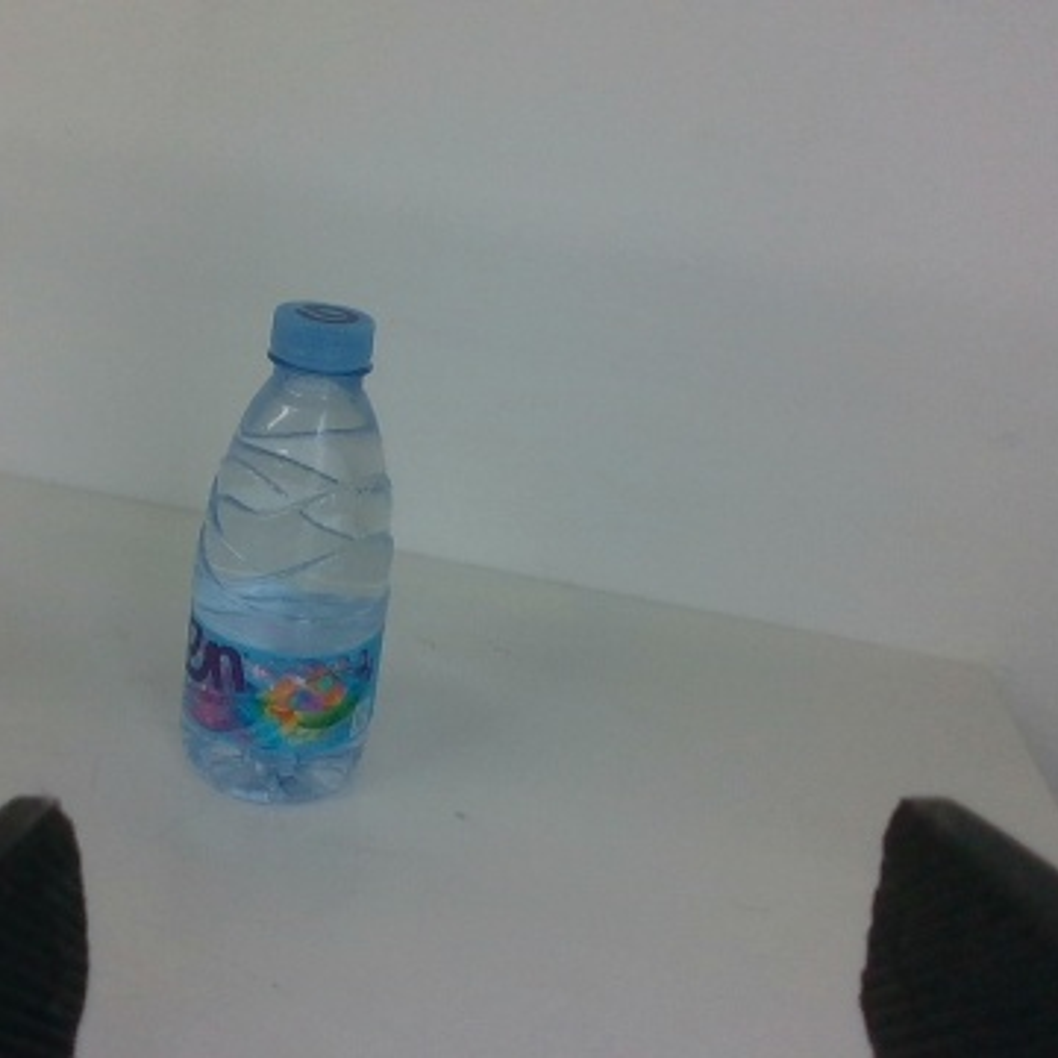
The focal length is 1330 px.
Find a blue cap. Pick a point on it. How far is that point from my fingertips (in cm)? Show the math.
Where the fingertips would meet: at (490, 883), depth ~ 11.9 cm
Blue cap: at (321, 333), depth ~ 40.8 cm
Forward = object depth - fingertip depth = 40.8 - 11.9 = 28.9 cm
Right of the fingertips ~ -3.6 cm
Down from the fingertips ~ -9.2 cm
Total distance = sqrt(forward**2 + right**2 + down**2) = sqrt(28.9**2 + (-3.6)**2 + (-9.2)**2) = 30.5 cm
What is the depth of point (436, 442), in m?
0.66
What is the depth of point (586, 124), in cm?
59.5
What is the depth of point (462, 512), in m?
0.68
